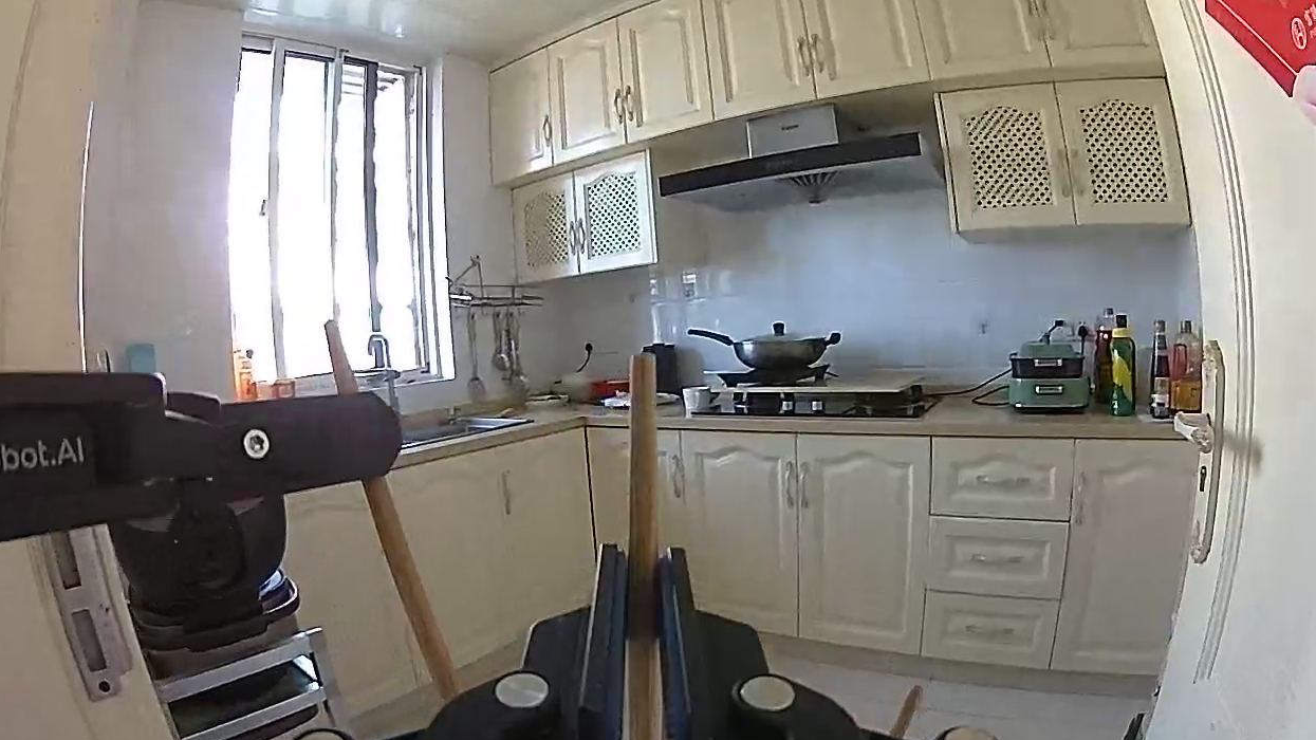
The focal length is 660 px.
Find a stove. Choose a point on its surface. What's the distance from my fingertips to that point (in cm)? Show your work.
Where the fingertips would meet: at (641, 581), depth ≈ 12.9 cm
Stove: at (812, 392), depth ≈ 194.2 cm
Ahead = object depth − fingertip depth = 194.2 − 12.9 = 181.3 cm
Right of the fingertips ≈ 53.4 cm
Down from the fingertips ≈ -6.2 cm
Straight-line distance = √(ahead² + right² + down²) = √(181.3² + 53.4² + (-6.2)²) = 189.1 cm
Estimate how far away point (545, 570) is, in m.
2.142
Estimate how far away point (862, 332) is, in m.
2.196
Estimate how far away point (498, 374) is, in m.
2.691
